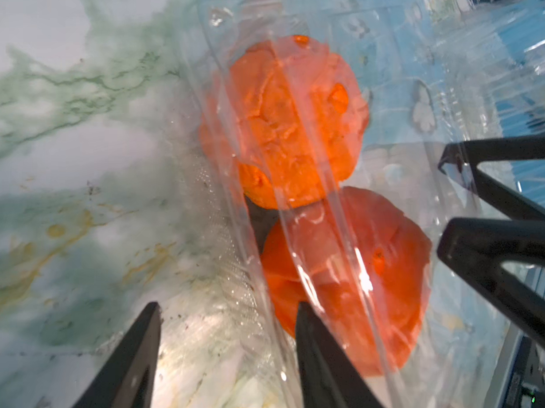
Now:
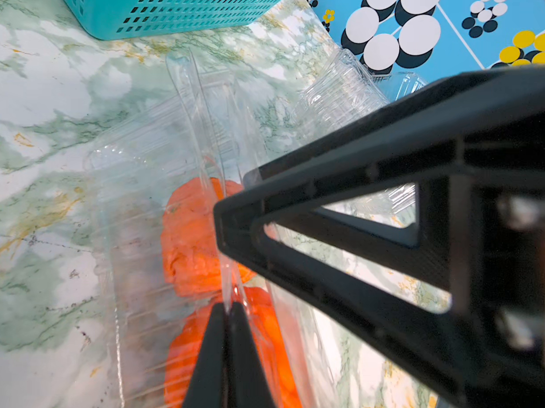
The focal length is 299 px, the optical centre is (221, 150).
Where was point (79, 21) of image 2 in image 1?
out of view
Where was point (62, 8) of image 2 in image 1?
out of view
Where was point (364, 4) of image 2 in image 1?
out of view
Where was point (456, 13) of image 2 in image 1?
out of view
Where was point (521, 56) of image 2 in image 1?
out of view
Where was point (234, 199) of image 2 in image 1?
moved
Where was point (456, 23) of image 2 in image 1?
out of view
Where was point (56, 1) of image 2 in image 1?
out of view
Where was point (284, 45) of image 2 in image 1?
out of view
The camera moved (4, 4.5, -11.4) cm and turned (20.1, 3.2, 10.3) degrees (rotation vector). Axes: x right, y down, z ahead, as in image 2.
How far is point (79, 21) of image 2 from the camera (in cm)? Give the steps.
Same point in image 1: out of view, so can't triangulate
Depth ≈ 26.3 cm
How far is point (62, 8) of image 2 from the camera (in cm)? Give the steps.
Same point in image 1: out of view, so can't triangulate
Depth ≈ 26.9 cm
